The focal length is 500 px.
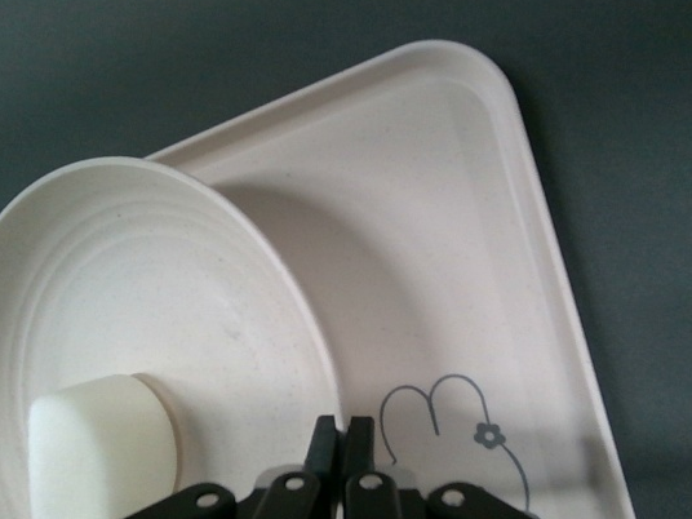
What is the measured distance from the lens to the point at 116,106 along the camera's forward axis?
0.251 m

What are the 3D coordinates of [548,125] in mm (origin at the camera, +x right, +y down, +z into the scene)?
(72, -48, 176)

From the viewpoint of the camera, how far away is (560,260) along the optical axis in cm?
16.6

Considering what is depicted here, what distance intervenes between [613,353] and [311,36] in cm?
17.1

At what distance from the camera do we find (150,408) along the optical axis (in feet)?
0.584

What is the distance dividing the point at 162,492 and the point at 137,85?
0.606ft

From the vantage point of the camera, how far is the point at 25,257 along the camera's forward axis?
196 millimetres

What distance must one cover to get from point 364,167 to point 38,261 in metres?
0.132

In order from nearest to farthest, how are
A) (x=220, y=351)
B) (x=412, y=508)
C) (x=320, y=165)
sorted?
(x=412, y=508) → (x=220, y=351) → (x=320, y=165)

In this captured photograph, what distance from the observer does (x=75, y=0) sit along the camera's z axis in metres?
0.267

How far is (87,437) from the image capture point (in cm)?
15.8

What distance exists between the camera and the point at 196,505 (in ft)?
0.353

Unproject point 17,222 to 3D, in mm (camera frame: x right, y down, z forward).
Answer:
(-120, -13, 188)

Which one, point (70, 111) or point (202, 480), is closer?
point (202, 480)

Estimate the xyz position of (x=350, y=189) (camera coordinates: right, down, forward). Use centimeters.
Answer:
(0.2, -2.8, 20.1)

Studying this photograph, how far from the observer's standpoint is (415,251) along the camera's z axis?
19.0 cm

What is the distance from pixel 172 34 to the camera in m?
0.242

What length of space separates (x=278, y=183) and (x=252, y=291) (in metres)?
0.060

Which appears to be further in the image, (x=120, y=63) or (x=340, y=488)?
(x=120, y=63)

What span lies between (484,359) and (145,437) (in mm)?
121

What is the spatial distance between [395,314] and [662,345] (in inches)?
3.59

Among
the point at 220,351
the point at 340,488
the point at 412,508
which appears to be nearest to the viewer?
the point at 412,508

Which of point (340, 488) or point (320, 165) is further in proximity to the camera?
point (320, 165)
